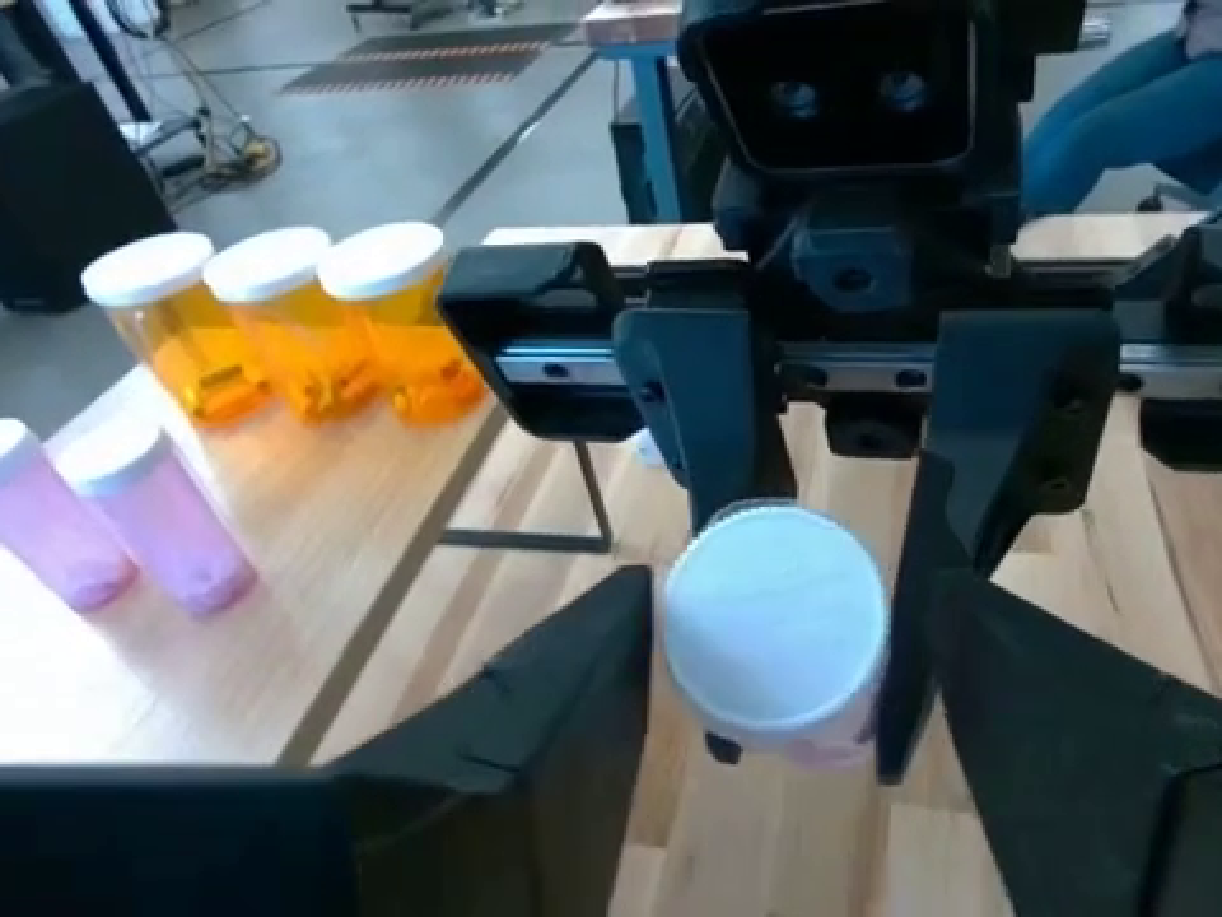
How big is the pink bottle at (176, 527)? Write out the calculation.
Actual size ≈ 6.3 cm
Opposite edges: (95, 434), (237, 598)
Apparent size = sqrt((237 - 95)^2 + (598 - 434)^2) = 217 px
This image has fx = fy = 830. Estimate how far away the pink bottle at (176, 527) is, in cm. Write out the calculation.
Distance from the camera = focal length * actual size / apparent size = 830 * 6.3 / 217 = 24.1 cm
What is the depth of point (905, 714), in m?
0.14
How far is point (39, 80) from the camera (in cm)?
302.5
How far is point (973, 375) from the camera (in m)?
0.15
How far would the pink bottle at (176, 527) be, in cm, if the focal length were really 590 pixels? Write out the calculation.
Distance from the camera = focal length * actual size / apparent size = 590 * 6.3 / 217 = 17.1 cm
